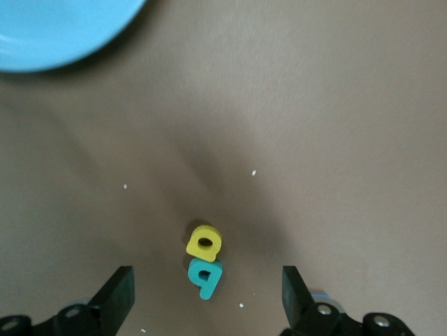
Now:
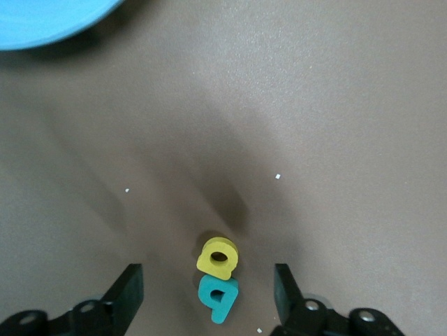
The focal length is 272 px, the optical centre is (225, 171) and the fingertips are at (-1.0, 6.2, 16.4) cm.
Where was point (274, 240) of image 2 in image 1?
[252, 227]
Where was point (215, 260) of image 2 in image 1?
[202, 245]
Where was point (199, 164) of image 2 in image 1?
[187, 162]
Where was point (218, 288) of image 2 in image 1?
[205, 268]
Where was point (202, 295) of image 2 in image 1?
[191, 276]
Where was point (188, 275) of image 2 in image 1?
[178, 258]
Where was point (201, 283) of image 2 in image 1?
[190, 265]
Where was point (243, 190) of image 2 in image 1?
[225, 184]
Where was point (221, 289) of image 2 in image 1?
[208, 270]
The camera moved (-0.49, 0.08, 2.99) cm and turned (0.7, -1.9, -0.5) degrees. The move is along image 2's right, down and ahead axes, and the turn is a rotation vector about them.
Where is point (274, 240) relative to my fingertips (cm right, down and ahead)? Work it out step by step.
In image 1: (252, 227)
Lens distortion: small
Without the rotation = (252, 227) rotated by (-0.7, 1.9, 0.5) degrees = (261, 231)
Disparity in x = 261 − 274 = -13 px
Pixels from centre = 261 − 225 = 36 px
Depth = (focal length × move right − pixels from centre × move ahead) ÷ disparity = (272 × (-0.49) − 36 × 2.99) ÷ (-13) = (-133.28 − 107.64) ÷ (-13) = -240.92 ÷ (-13) = 18.5 cm
Right of the camera = (x − centre x) × depth ÷ focal length = (274 − 225) × 18.5 ÷ 272 = 3.3 cm
Down from the camera = (y − centre y) × depth ÷ focal length = (240 − 171) × 18.5 ÷ 272 = 4.7 cm
Offset = (right, down, depth) − fingertips = (3.3, 4.7, 18.5) − (-1.0, 6.2, 16.4) = (4.3, -1.5, 2.1) cm
Would the fingertips close on that exact spot? no
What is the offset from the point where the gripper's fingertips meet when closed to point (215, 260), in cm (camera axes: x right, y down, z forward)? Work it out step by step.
In image 1: (202, 245)
Lens distortion: small
Without the rotation = (202, 245) rotated by (-0.7, 1.9, 0.5) degrees = (210, 248)
Disparity in y = 248 − 260 = -12 px
Pixels from centre = 248 − 171 = 77 px
Depth = (focal length × move down − pixels from centre × move ahead) ÷ disparity = (272 × 0.08 − 77 × 2.99) ÷ (-12) = (21.76 − 230.23) ÷ (-12) = -208.47 ÷ (-12) = 17.4 cm
Right of the camera = (x − centre x) × depth ÷ focal length = (215 − 225) × 17.4 ÷ 272 = -0.6 cm
Down from the camera = (y − centre y) × depth ÷ focal length = (260 − 171) × 17.4 ÷ 272 = 5.7 cm
Offset = (right, down, depth) − fingertips = (-0.6, 5.7, 17.4) − (-1.0, 6.2, 16.4) = (0.4, -0.5, 1.0) cm
Would the fingertips close on that exact spot? maybe
